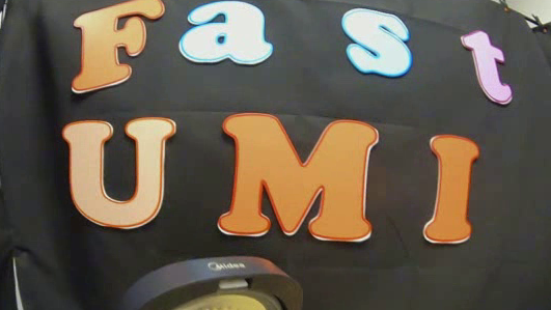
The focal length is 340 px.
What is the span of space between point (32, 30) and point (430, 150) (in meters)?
1.17

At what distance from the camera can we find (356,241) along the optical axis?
73.5 centimetres

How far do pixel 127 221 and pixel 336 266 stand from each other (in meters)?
0.52

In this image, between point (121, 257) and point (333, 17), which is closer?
point (121, 257)

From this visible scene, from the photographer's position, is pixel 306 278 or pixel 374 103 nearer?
pixel 306 278

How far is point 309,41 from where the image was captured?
0.79 meters

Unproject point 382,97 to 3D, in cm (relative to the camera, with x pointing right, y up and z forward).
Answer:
(26.8, 16.5, 78.6)

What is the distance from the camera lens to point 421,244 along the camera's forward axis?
29.52 inches

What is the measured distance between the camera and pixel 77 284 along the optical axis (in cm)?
73.5

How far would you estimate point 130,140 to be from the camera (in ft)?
2.38

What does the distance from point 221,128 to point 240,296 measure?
49.9cm

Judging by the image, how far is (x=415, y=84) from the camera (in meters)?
0.80

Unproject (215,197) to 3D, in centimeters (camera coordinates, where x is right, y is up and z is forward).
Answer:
(-13.3, -10.7, 72.1)

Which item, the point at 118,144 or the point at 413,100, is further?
the point at 413,100

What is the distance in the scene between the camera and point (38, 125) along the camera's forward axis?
0.73m

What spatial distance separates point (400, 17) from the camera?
0.83 meters

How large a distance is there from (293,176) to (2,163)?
0.78m

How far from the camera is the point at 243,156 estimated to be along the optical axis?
28.75 inches

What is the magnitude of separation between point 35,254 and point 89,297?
0.21 meters

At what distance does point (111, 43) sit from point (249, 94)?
0.40m

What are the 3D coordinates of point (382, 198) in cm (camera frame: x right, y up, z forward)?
(25.6, -10.5, 75.3)
